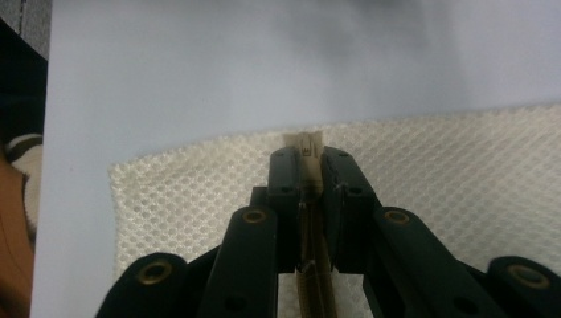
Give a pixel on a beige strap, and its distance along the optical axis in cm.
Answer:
(310,172), 9.4 cm

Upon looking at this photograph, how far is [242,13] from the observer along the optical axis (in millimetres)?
142

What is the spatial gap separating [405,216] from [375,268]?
0.045 ft

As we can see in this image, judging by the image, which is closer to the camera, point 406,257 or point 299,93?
point 406,257

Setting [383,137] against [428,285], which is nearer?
[428,285]

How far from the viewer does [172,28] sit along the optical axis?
143 mm

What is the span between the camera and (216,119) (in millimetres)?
132

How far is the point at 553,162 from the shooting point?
0.112 m

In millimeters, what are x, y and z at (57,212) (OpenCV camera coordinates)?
(-101, 24, 129)

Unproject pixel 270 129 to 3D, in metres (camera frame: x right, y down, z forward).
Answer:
(-0.004, -0.013, 0.129)

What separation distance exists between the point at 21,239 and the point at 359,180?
0.231m

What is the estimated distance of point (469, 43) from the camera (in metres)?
0.130

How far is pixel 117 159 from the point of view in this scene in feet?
0.433

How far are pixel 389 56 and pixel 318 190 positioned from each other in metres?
0.080

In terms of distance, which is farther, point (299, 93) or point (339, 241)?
point (299, 93)

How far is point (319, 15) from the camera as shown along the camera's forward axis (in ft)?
0.454

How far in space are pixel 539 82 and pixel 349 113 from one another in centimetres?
8.3

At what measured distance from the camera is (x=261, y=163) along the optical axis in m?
0.124
